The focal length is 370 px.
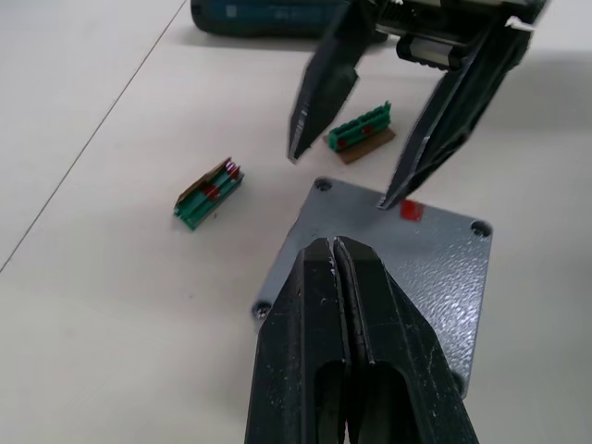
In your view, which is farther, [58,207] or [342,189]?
[58,207]

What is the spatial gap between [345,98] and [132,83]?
21.9 cm

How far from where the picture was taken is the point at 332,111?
16.6 centimetres

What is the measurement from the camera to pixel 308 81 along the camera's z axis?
0.156 m

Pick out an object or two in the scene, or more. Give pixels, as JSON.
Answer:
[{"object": "electric screwdriver", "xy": [277, 18]}]

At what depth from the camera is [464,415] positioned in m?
0.053

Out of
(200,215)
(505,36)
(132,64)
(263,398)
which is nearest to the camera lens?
(263,398)

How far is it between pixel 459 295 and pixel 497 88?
7.6 cm

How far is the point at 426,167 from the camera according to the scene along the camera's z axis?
12.9cm

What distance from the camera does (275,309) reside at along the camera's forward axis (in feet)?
0.229

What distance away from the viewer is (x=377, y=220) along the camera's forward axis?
0.480 ft

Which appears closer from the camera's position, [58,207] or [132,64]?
[58,207]

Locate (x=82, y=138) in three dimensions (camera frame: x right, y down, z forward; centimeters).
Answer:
(-15.8, -6.2, 26.6)

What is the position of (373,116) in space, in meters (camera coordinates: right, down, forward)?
(0.051, -0.070, 0.239)

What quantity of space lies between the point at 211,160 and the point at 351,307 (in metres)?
0.201

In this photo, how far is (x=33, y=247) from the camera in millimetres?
220

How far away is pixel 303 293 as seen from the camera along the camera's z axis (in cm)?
6.7
